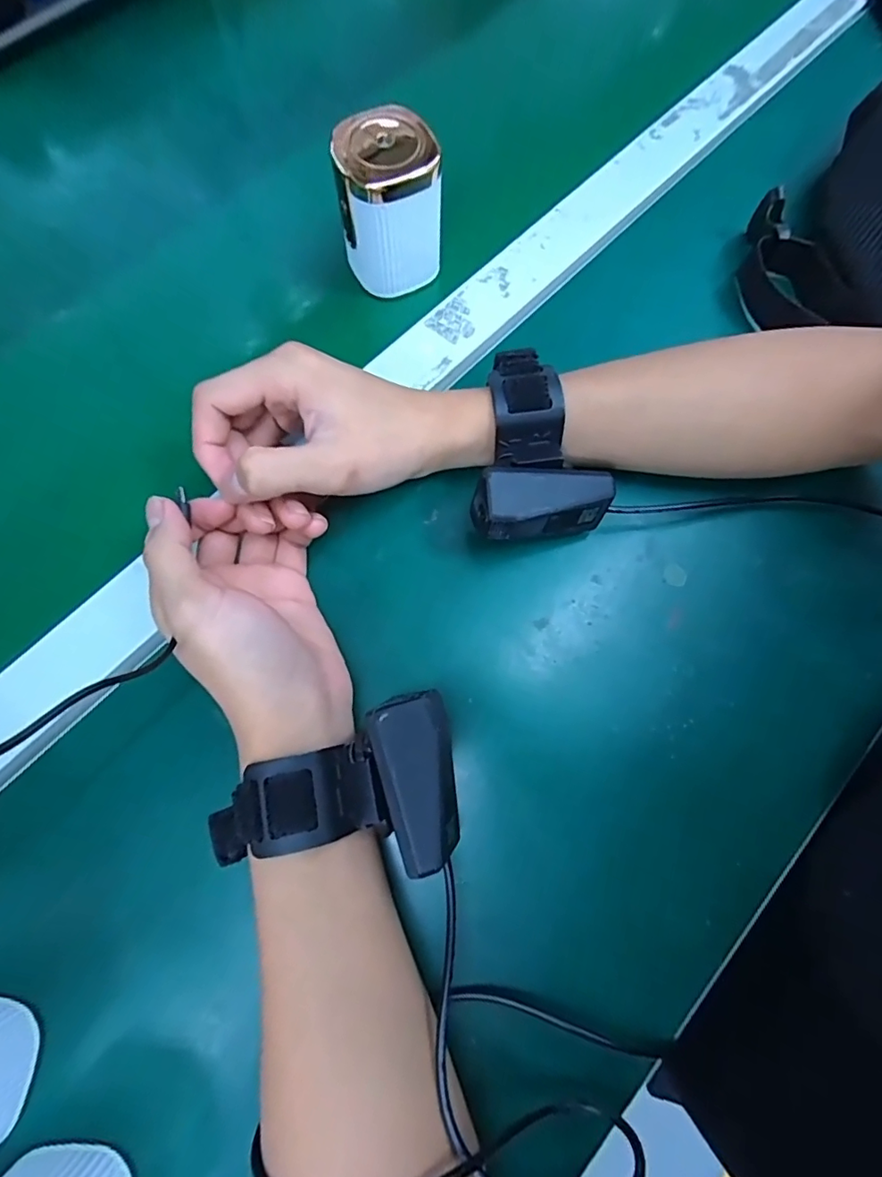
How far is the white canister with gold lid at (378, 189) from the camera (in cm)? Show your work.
Endpoints: (378, 106), (408, 294)
Actual span ≈ 11.0 cm
Span in pixels = √((408 - 378)² + (294 - 106)²) = 190 px
Focal length ≈ 520 px
Distance = focal length × actual span / span in pixels = 520 × 11.0 / 190 = 30.1 cm
